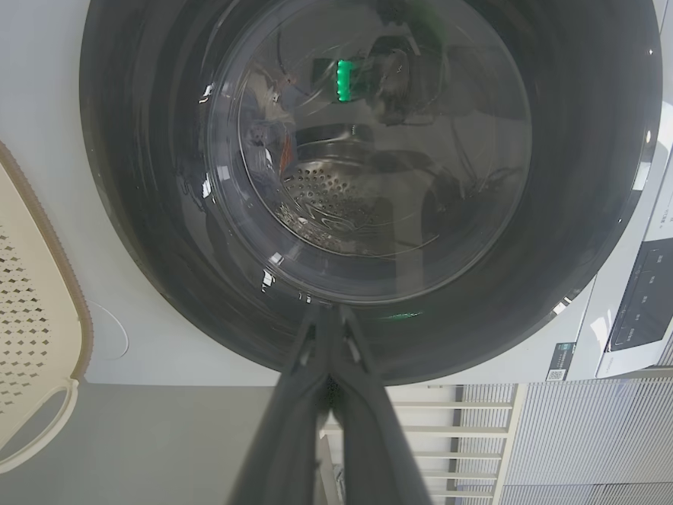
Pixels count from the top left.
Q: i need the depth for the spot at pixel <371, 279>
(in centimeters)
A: 43.2
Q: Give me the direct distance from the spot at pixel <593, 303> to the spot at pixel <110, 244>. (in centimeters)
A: 54.4
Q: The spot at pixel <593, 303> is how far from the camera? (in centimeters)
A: 40.8
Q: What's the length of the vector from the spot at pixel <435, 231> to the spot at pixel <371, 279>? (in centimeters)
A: 9.1
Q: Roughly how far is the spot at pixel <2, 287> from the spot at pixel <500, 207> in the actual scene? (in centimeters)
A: 53.0
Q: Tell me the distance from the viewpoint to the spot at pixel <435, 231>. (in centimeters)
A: 41.2
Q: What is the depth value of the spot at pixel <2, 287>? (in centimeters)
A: 38.4
